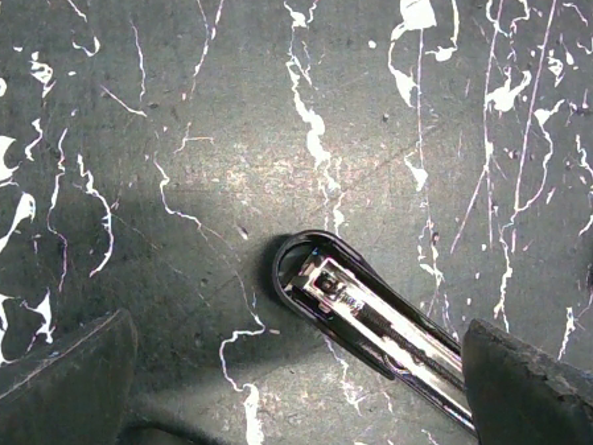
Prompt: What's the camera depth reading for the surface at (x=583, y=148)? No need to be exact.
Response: It's 231 millimetres away.

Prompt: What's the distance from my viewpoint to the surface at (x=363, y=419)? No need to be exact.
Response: It's about 212 millimetres away.

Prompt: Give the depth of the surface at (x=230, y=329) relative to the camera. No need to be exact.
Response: About 202 millimetres.

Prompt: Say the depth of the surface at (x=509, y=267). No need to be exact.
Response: Depth: 224 millimetres.

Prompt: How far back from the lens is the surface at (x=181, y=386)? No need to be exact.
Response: That's 198 millimetres.

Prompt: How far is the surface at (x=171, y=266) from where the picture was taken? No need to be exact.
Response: Close to 198 millimetres.

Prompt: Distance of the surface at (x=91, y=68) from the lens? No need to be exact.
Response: Roughly 192 millimetres.

